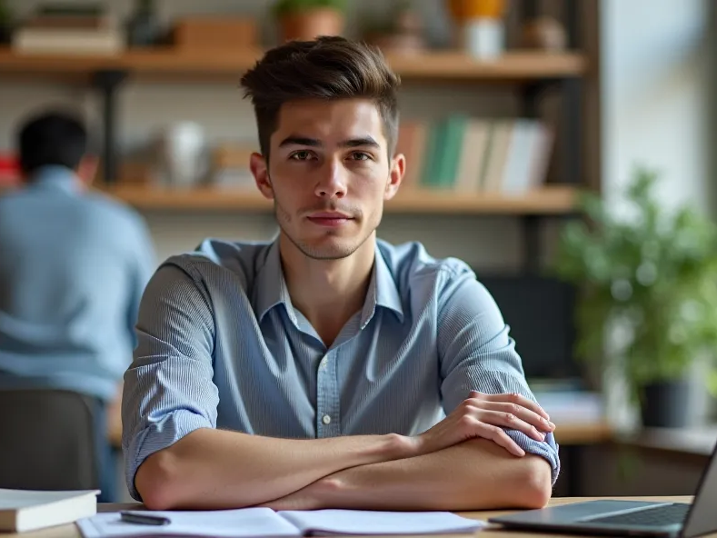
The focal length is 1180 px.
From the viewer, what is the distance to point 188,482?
1545 mm

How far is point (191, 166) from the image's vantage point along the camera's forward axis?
3.96m

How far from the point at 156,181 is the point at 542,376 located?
4.77 ft

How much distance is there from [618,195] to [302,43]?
2.19 meters

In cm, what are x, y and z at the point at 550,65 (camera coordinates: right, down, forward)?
(64, -68, 396)

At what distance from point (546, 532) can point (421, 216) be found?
2939 millimetres

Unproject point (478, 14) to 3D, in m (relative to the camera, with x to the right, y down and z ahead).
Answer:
(0.40, -0.86, 3.97)

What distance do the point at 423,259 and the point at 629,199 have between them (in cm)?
173

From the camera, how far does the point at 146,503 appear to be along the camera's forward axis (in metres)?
1.57

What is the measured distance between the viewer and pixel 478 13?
3966mm

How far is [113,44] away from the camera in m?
3.84

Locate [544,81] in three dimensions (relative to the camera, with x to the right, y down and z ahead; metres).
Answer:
(0.66, -0.66, 4.18)

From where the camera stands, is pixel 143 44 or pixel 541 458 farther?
pixel 143 44

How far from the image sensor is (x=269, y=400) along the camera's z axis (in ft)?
6.13

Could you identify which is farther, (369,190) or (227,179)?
(227,179)

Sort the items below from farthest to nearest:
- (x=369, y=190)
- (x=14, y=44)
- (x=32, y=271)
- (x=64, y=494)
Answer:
(x=14, y=44) → (x=32, y=271) → (x=369, y=190) → (x=64, y=494)

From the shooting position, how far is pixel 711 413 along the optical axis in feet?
12.7

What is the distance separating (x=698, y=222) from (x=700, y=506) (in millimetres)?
2389

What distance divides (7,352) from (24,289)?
0.17m

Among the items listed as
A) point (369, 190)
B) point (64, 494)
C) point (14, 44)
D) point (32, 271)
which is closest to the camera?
point (64, 494)

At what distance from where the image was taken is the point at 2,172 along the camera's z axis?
12.6 ft

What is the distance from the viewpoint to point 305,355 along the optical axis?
190 centimetres
